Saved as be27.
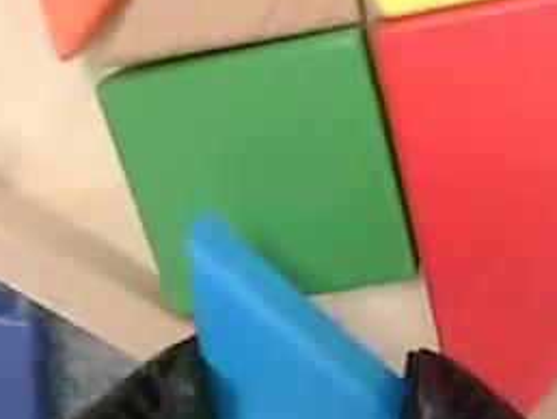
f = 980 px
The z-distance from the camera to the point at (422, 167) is 134 mm.
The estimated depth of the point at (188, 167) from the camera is 139 mm.
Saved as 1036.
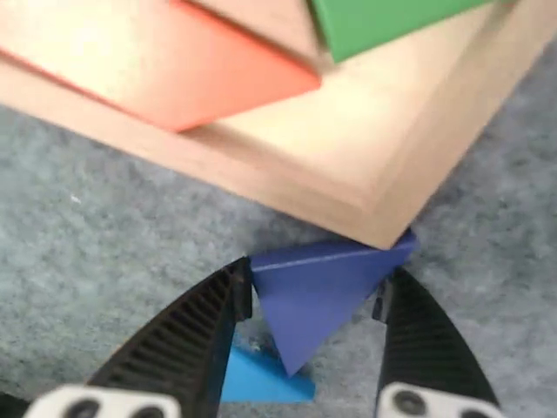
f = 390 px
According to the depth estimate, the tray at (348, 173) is 102 mm from the camera.
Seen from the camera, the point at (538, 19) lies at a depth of 75 mm.
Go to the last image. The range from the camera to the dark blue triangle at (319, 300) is 124 mm.
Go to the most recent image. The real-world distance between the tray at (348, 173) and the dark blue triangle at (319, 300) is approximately 45 mm.
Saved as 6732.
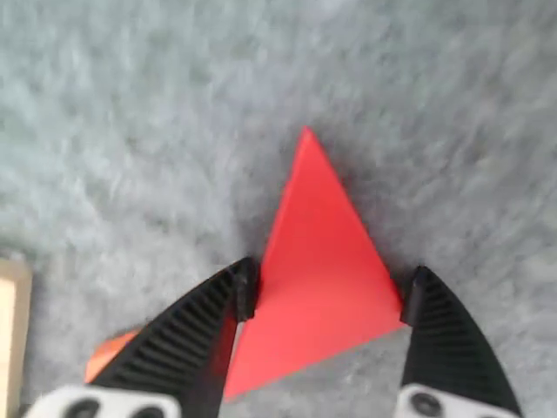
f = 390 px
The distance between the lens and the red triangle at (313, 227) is 108 mm.
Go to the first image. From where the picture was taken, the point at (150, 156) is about 138 mm away.
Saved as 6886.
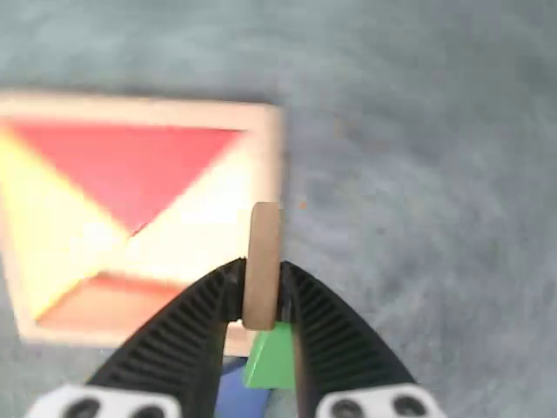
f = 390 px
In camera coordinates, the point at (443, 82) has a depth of 157 mm.
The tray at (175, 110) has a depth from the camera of 159 mm.
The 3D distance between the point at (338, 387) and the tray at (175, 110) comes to 120 mm.
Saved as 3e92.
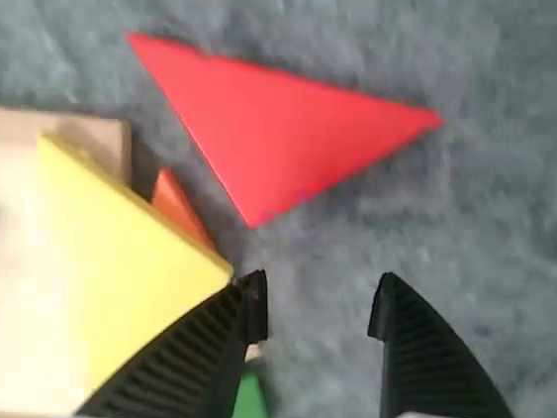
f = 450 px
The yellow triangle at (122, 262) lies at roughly 146 mm from the camera.
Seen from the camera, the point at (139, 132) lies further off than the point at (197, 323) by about 43 mm.
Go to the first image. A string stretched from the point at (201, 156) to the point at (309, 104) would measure 17 mm.
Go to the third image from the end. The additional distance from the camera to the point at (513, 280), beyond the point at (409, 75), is 27 mm.
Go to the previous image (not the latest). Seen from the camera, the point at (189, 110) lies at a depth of 158 mm.
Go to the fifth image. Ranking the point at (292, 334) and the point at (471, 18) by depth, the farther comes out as the point at (292, 334).
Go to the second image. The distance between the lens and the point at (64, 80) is 87 mm.
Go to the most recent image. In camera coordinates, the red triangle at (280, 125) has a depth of 137 mm.
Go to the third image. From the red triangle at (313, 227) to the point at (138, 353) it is 53 mm.
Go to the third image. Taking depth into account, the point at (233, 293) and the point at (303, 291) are 22 mm apart.
